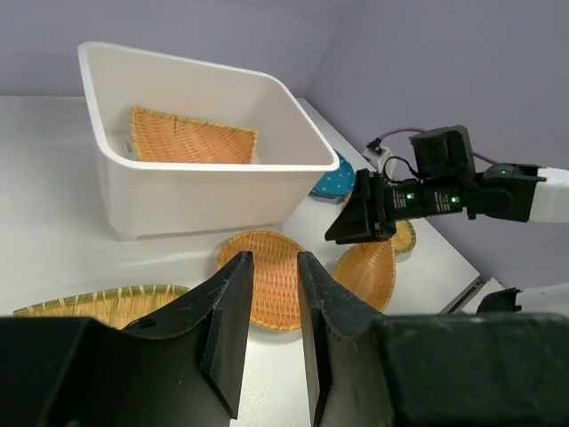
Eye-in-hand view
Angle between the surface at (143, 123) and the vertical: 60 degrees
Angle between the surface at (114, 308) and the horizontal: 29 degrees
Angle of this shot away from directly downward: 50 degrees
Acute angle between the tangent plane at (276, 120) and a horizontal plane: 83 degrees
